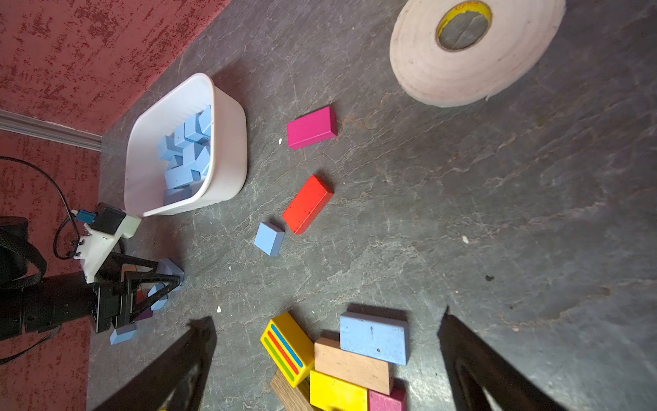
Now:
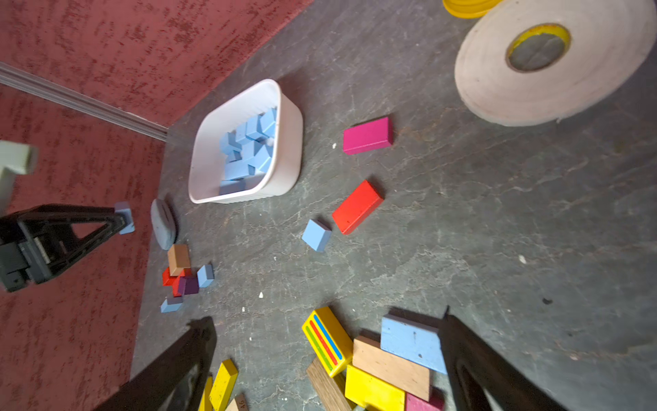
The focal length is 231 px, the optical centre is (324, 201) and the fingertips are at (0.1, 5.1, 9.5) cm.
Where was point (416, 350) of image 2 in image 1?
[374, 345]
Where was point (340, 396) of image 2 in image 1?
[305, 404]
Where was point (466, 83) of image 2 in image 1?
[401, 65]
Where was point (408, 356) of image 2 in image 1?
[367, 352]
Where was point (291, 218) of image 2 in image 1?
[243, 223]
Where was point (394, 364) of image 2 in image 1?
[355, 363]
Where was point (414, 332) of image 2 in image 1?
[371, 326]
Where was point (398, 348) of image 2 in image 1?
[357, 346]
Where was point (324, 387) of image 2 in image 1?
[289, 398]
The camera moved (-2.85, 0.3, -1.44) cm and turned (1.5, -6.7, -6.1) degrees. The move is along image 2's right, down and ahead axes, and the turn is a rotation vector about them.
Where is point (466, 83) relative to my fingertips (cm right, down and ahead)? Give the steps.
Match in image 1: (401, 65)
Lens distortion: small
Corrected for the turn = (401, 65) rotated by (-1.5, 6.7, 6.1) degrees = (445, 77)
Parallax in x = 445 − 466 = -21 px
Pixels from centre = 445 − 324 = 121 px
Depth = (focal length × move right − pixels from centre × move ahead) / parallax = (231 × (-2.85) − 121 × (-1.44)) / (-21) = (-658.35 − (-174.24)) / (-21) = -484.11 / (-21) = 23.1 cm
Right of the camera ≈ 14.3 cm
Down from the camera ≈ -11.0 cm
From the fingertips = (right, down, depth) − fingertips = (14.3, -11.0, 23.1) − (0.1, 5.1, 9.5) = (14.2, -16.1, 13.6) cm
Is that point where the fingertips would close? no
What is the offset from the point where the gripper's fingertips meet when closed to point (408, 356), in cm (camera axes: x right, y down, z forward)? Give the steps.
Match in image 1: (367, 352)
Lens distortion: small
Corrected for the turn = (367, 352) rotated by (-1.5, 6.7, 6.1) degrees = (379, 370)
Parallax in x = 379 − 408 = -29 px
Pixels from centre = 379 − 324 = 55 px
Depth = (focal length × move right − pixels from centre × move ahead) / parallax = (231 × (-2.85) − 55 × (-1.44)) / (-29) = (-658.35 − (-79.2)) / (-29) = -579.15 / (-29) = 20.0 cm
Right of the camera ≈ 7.3 cm
Down from the camera ≈ 12.6 cm
From the fingertips = (right, down, depth) − fingertips = (7.3, 12.6, 20.0) − (0.1, 5.1, 9.5) = (7.2, 7.5, 10.5) cm
Is that point where the fingertips would close? no
